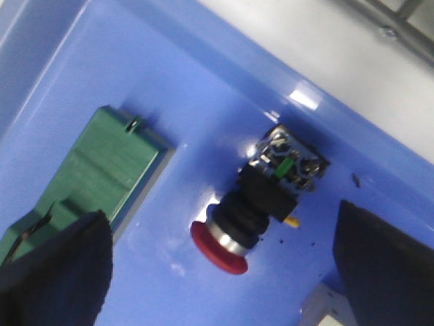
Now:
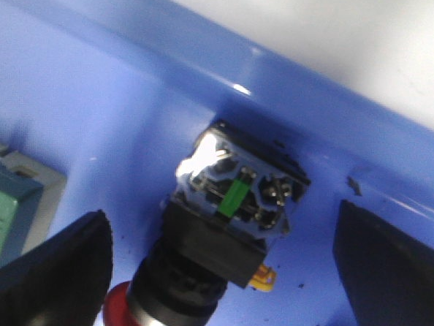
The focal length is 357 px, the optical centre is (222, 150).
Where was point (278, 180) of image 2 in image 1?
[312, 160]
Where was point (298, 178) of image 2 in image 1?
[324, 161]
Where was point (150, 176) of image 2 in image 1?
[227, 156]
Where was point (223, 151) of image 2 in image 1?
[283, 139]
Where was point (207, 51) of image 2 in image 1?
[283, 83]
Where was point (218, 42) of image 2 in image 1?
[290, 79]
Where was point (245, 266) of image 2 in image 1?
[285, 209]
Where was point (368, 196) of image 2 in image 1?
[364, 189]
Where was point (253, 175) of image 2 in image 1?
[298, 155]
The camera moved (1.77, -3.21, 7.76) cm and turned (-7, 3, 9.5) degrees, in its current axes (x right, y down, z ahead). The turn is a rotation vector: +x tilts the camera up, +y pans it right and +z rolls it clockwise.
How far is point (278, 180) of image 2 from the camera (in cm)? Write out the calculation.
In image 1: (312, 160)
Lens distortion: small
Without the rotation = (312, 160) rotated by (7, -3, -9.5) degrees = (290, 103)
Shift in y = 103 − 180 = -77 px
Pixels from centre = 103 − 150 = -47 px
Depth = (focal length × move down − pixels from centre × move ahead) ÷ shift = (357 × (-3.21) − (-47) × 7.76) ÷ (-77) = (-1145.97 − (-364.72)) ÷ (-77) = -781.25 ÷ (-77) = 10.1 cm
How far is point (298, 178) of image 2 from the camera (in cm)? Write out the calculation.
In image 1: (324, 161)
Lens distortion: small
Without the rotation = (324, 161) rotated by (7, -3, -9.5) degrees = (302, 102)
Shift in y = 102 − 178 = -76 px
Pixels from centre = 102 − 150 = -48 px
Depth = (focal length × move down − pixels from centre × move ahead) ÷ shift = (357 × (-3.21) − (-48) × 7.76) ÷ (-76) = (-1145.97 − (-372.48)) ÷ (-76) = -773.49 ÷ (-76) = 10.2 cm
